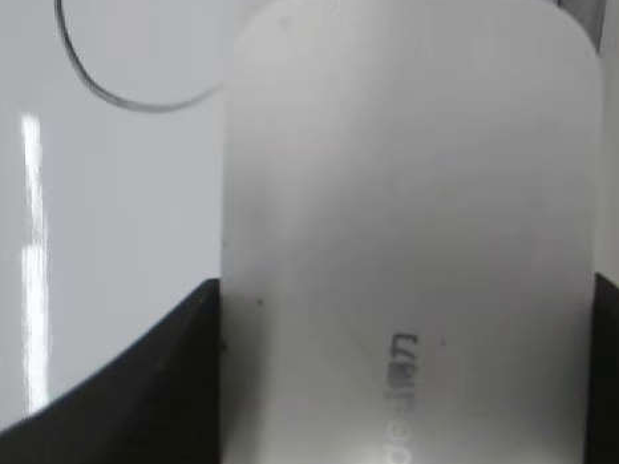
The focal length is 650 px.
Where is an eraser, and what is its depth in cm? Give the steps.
Position in the image: (411, 262)
Edges: (222, 254), (592, 269)
Apparent size = √((592 − 222)² + (269 − 254)²) = 370 px
True size ≈ 5.9 cm
Distance from the camera = focal length × true size / apparent size = 650 × 5.9 / 370 = 10.4 cm
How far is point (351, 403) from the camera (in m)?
0.104
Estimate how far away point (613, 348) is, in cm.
9.7
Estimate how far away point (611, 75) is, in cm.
20.7
